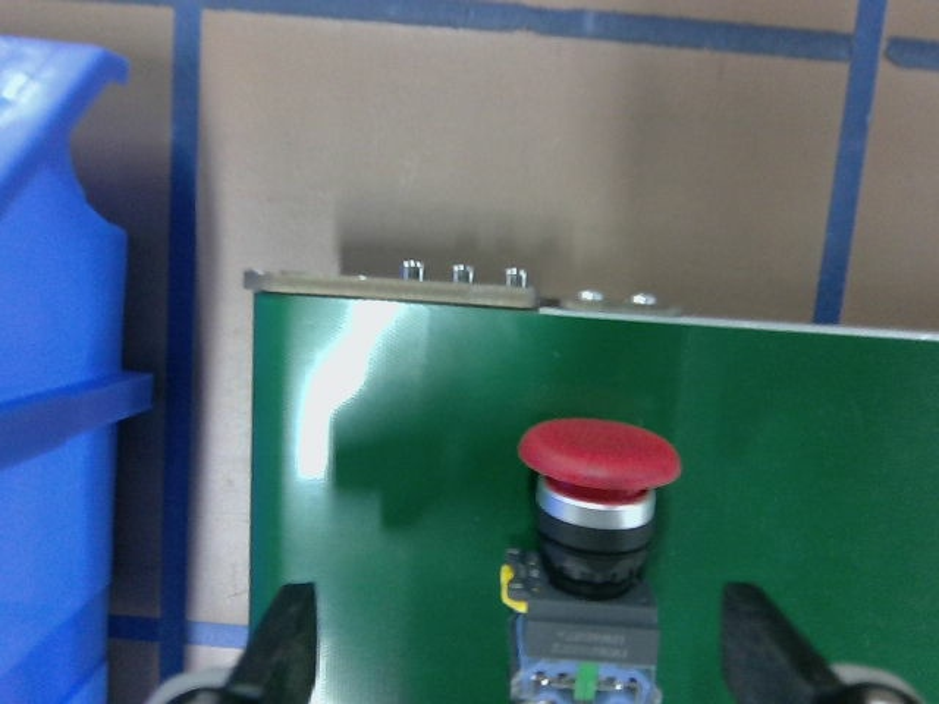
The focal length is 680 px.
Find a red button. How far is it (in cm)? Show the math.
Pixel: (594, 461)
Edge pixels: (520, 454), (679, 468)
Size in the image = sqrt((679 - 520)**2 + (468 - 454)**2) = 160 px
Real size ~ 4.3 cm
Distance from the camera = focal length * real size / size in the image = 680 * 4.3 / 160 = 18.3 cm
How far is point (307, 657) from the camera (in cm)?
13.7
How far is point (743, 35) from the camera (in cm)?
23.9
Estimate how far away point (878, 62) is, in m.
0.240
